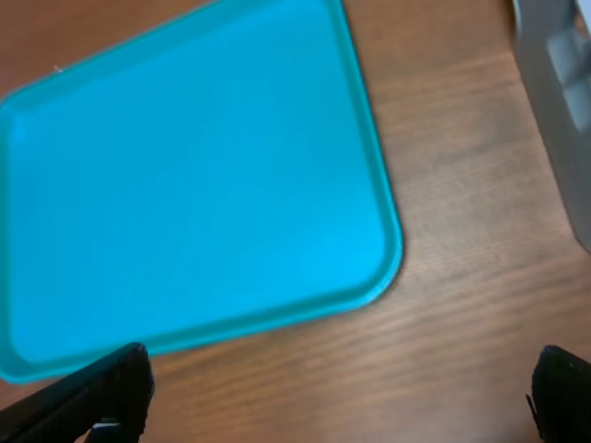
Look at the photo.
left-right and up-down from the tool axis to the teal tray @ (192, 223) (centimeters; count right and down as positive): -13, 8
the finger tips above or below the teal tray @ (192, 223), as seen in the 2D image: below
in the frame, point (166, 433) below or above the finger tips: below
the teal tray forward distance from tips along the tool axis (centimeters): 25
